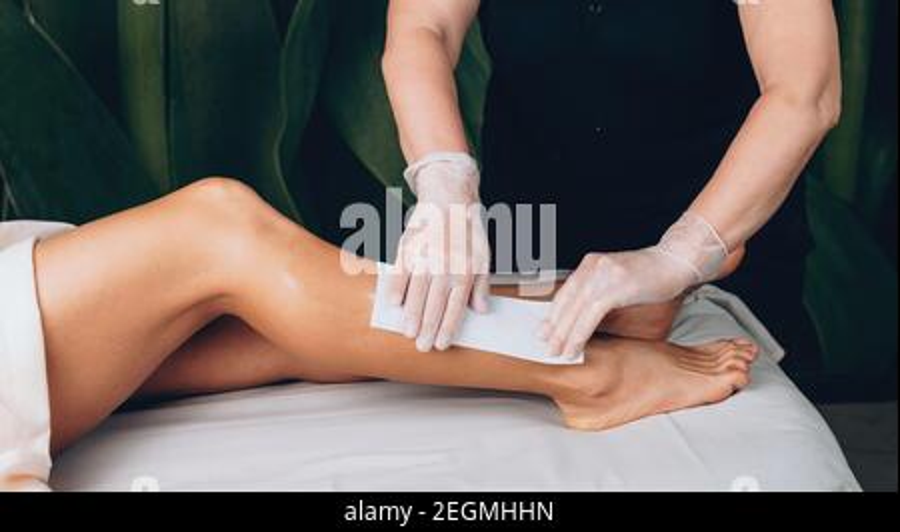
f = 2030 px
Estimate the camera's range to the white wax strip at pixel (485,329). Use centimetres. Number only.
218

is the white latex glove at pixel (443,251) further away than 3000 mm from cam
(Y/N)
N

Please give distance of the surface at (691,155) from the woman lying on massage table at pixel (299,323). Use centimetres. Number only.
67

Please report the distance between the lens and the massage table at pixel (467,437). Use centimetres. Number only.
218

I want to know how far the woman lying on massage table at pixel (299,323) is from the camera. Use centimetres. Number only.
217

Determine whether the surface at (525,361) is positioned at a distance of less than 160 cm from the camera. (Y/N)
N

